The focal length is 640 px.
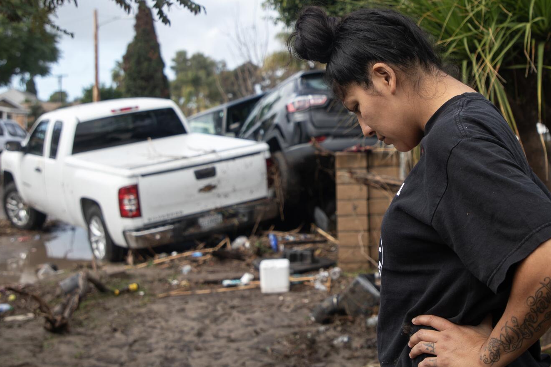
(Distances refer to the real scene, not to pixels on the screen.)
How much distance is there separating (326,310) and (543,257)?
13.6 ft

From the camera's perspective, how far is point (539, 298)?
122 centimetres

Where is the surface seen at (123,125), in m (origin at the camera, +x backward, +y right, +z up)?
(-8.81, -2.10, 0.81)

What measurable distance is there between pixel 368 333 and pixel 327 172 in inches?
149

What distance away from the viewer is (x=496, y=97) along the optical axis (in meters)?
3.48

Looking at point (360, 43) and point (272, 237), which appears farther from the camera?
point (272, 237)

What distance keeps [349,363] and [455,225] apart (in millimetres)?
3338

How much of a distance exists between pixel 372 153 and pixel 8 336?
3788mm

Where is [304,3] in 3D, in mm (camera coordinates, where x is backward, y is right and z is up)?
(-12454, 577, 3560)

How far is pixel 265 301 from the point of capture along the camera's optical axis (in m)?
6.04

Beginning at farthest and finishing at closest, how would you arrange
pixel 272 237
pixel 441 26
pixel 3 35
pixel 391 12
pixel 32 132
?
pixel 3 35 > pixel 32 132 > pixel 272 237 > pixel 441 26 > pixel 391 12

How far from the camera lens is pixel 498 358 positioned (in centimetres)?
131

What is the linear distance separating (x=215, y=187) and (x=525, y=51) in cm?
501

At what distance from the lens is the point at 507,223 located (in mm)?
1181

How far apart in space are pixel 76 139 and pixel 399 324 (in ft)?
25.2

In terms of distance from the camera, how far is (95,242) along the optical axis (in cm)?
804

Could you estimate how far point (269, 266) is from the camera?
6.26m

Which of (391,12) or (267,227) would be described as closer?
(391,12)

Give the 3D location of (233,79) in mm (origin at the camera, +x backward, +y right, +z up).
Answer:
(-21545, -1419, 3545)

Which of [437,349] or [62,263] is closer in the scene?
[437,349]

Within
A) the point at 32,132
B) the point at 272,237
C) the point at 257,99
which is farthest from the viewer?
the point at 257,99

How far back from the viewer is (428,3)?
11.8 feet

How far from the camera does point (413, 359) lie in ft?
4.78
